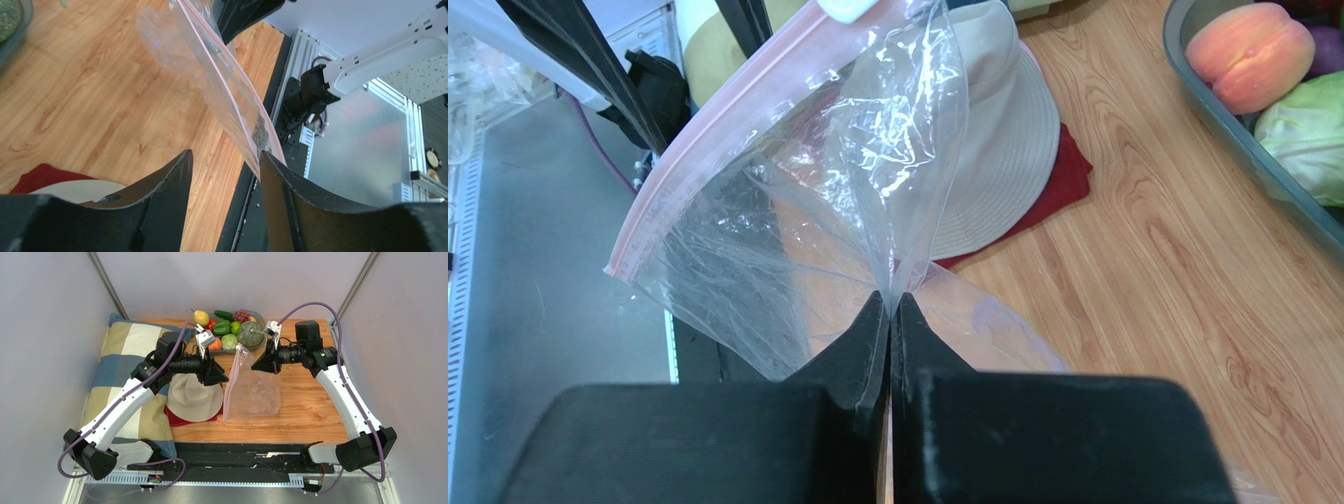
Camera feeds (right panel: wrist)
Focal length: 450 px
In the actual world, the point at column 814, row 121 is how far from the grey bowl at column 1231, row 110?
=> 36.5 cm
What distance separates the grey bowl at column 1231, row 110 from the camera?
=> 35.9 cm
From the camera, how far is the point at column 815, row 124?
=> 16.8 cm
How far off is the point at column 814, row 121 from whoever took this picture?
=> 16.7 cm
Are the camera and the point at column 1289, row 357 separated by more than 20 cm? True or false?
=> true
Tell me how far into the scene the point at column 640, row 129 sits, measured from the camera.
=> 16.4 cm
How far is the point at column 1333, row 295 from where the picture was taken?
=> 35.2 cm
